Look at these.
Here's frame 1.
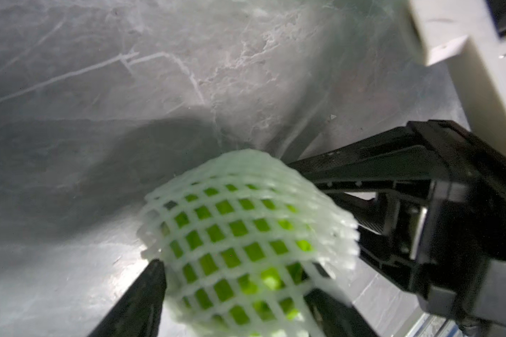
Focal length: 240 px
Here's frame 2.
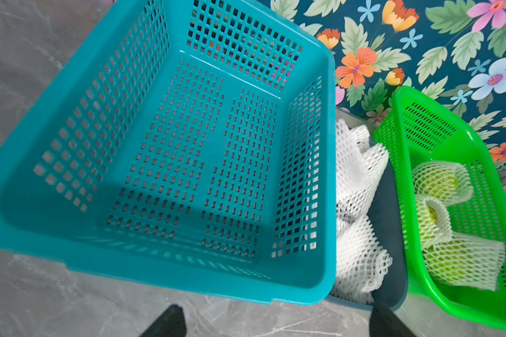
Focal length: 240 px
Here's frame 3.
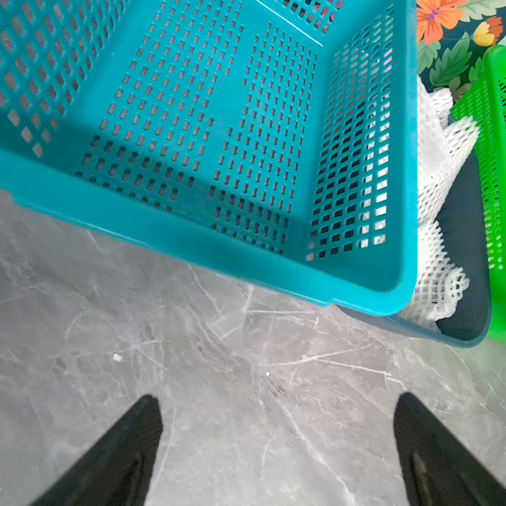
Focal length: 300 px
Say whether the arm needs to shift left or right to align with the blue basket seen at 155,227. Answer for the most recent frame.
The lateral correction needed for the blue basket seen at 155,227 is to the left.

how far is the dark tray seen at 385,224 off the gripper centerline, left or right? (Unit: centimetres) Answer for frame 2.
To be in line with the dark tray seen at 385,224, the fingertips should slide 15.4cm to the right.

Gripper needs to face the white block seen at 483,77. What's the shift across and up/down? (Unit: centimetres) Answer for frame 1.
Centering the claw on the white block seen at 483,77 means moving it 10.1cm to the right and 6.5cm up.

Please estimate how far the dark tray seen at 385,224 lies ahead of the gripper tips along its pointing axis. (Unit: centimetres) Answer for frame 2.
Looking down the gripper's axis, the fingertips are behind the dark tray seen at 385,224 by 23.0cm.

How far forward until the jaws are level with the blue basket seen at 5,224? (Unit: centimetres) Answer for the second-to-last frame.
Along the tool axis, the blue basket seen at 5,224 sits beyond the tool tip by 5.2cm.

